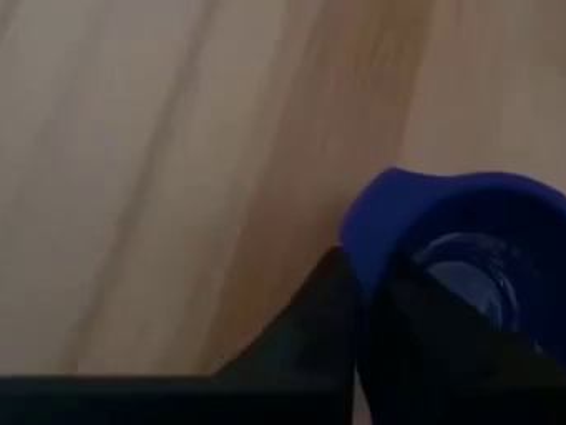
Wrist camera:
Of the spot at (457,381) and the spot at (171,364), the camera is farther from the spot at (171,364).
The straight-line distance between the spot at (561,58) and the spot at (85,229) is 95 millimetres.
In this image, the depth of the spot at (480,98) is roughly 100 millimetres.
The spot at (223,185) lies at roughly 97 millimetres from the camera.
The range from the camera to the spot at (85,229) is 95 millimetres.
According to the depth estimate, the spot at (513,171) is 99 millimetres from the camera.
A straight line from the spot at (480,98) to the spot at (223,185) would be 51 millimetres long.
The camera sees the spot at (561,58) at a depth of 101 millimetres.
